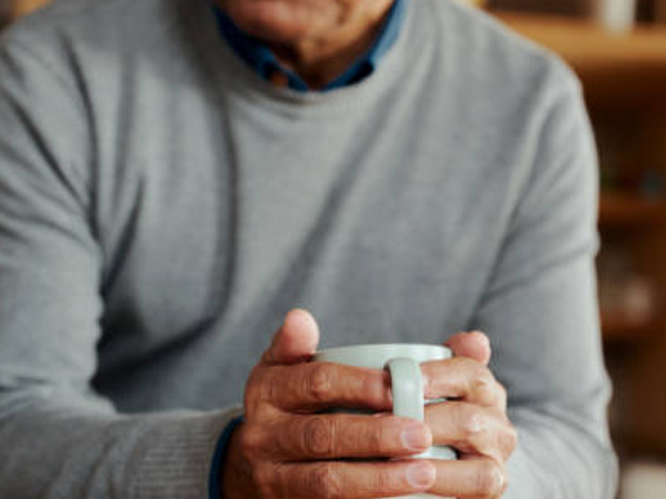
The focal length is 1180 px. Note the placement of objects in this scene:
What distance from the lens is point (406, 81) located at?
128 cm

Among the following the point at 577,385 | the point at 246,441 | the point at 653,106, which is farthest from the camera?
the point at 653,106

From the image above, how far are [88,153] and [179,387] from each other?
0.25 metres

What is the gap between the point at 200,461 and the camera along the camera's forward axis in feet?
2.79

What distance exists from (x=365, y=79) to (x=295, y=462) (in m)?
0.57

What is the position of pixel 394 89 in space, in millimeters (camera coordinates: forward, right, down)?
(1270, 66, -172)

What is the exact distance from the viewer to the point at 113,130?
3.86ft

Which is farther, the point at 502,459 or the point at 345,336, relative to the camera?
the point at 345,336

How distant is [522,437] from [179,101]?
1.63 ft

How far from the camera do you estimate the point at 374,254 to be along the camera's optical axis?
121 cm

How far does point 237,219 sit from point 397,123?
207 millimetres

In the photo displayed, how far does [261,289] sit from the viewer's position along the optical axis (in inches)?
46.7

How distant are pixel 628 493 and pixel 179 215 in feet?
6.07

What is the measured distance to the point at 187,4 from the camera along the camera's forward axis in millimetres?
1258

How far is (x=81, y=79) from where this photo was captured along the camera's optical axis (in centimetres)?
118

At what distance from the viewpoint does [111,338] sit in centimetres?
121

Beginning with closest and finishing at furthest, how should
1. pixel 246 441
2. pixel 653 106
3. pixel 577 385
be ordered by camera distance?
pixel 246 441 < pixel 577 385 < pixel 653 106

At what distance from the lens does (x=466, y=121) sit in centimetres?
127

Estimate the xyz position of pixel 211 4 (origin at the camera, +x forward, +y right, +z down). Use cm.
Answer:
(125, -13, -26)

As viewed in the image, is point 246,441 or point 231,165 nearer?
point 246,441

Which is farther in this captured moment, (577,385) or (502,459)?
(577,385)

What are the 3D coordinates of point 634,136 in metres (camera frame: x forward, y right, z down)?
(3.34, 0.86, -0.32)

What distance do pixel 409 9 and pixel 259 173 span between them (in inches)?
10.8
